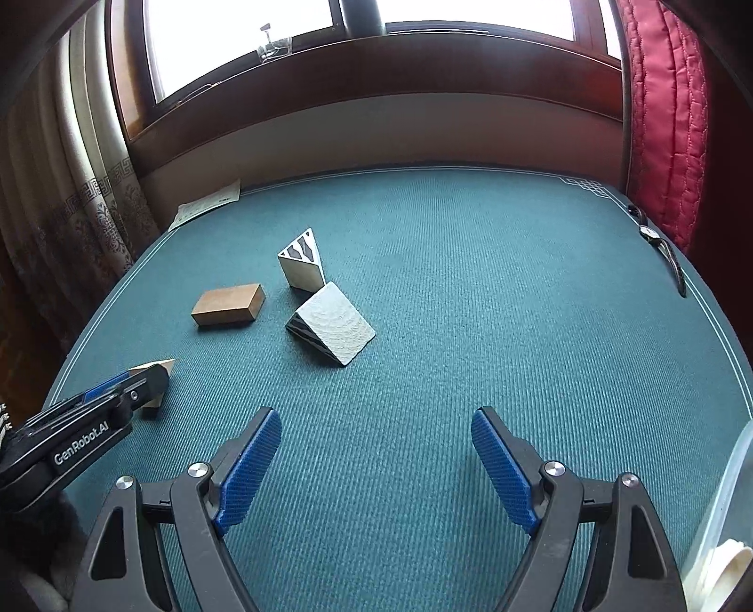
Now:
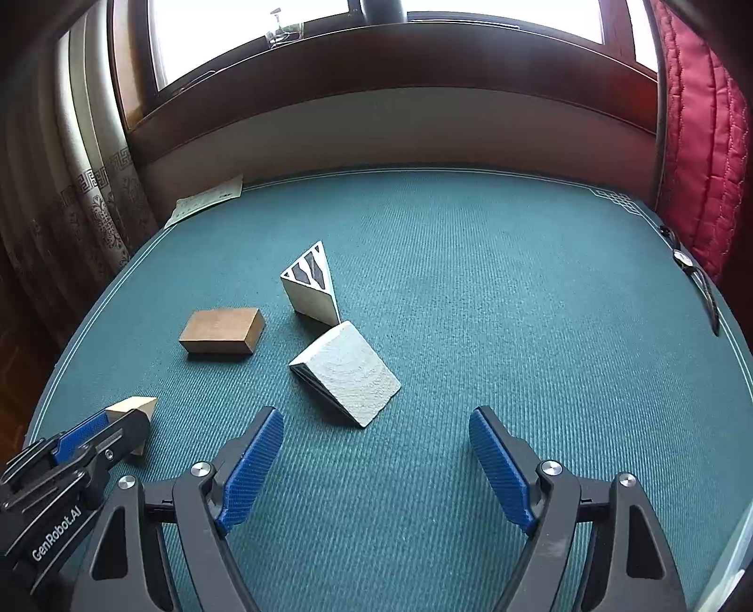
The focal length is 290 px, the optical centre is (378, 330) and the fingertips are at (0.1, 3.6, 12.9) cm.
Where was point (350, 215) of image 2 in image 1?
[337, 210]
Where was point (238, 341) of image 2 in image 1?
[243, 308]
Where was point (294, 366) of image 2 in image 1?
[288, 323]
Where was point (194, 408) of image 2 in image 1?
[205, 366]
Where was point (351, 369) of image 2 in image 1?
[333, 317]
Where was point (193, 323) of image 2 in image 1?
[203, 300]
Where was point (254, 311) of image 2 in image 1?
[256, 286]
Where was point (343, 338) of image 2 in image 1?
[327, 294]
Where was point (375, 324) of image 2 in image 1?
[356, 290]
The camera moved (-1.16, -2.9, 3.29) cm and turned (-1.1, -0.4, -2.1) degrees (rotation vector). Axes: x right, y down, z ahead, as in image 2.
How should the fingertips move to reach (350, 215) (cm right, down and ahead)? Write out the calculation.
Match in image 1: (337, 210)
Lens distortion: too large to triangulate
Depth ≈ 27.0 cm
Right of the camera ≈ -2.7 cm
Down from the camera ≈ -11.3 cm
Offset = (right, down, depth) - fingertips = (-2.7, -11.3, 27.0) - (0.1, 3.6, 12.9) = (-2.8, -14.9, 14.1) cm
Would closing now pinch that exact spot? no
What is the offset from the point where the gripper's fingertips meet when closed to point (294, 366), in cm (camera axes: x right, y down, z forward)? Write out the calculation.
Match in image 1: (288, 323)
Lens distortion: small
With the camera's turn undone = (288, 323) rotated by (1.1, 0.4, 2.1) degrees = (291, 314)
Shift in y = 314 - 366 = -52 px
Pixels from centre = 314 - 330 = -16 px
Depth = (focal length × move down - pixels from centre × move ahead) / shift = (290 × (-2.9) - (-16) × 3.29) / (-52) = (-841 - (-52.64)) / (-52) = -788.36 / (-52) = 15.2 cm
Right of the camera = (x - centre x) × depth / focal length = (294 - 378) × 15.2 / 290 = -4.4 cm
Down from the camera = (y - centre y) × depth / focal length = (366 - 330) × 15.2 / 290 = 1.9 cm
Offset = (right, down, depth) - fingertips = (-4.4, 1.9, 15.2) - (0.1, 3.6, 12.9) = (-4.5, -1.7, 2.3) cm
Would closing now pinch that exact spot? no
